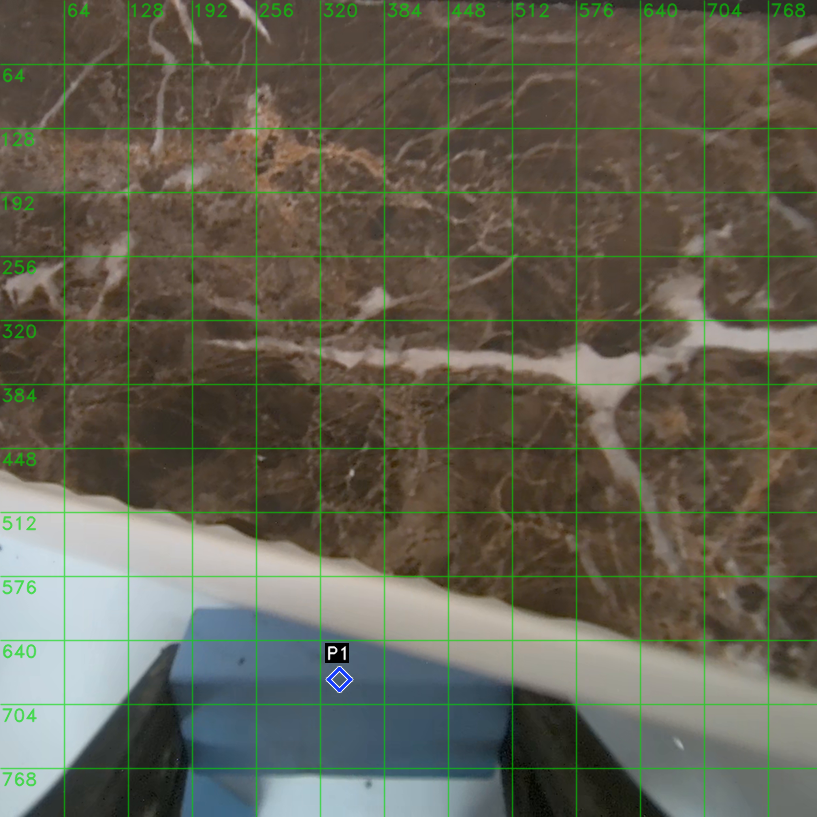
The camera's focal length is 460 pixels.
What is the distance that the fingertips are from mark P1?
My estimate: 22 mm.
